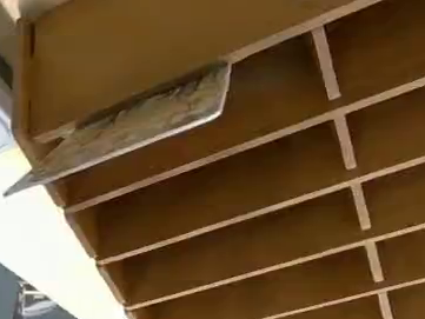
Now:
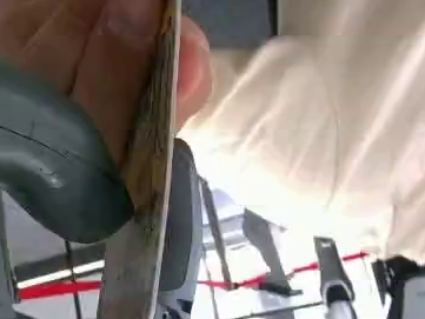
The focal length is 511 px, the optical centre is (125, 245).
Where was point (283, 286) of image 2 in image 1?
out of view
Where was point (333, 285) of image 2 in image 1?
out of view
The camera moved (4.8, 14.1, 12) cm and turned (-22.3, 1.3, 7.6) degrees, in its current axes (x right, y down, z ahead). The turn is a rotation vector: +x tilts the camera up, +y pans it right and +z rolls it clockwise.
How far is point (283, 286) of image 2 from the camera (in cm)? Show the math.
In image 1: out of view, so can't triangulate
Depth ≈ 344.6 cm
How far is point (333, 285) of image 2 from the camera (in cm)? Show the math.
In image 1: out of view, so can't triangulate
Depth ≈ 177.0 cm
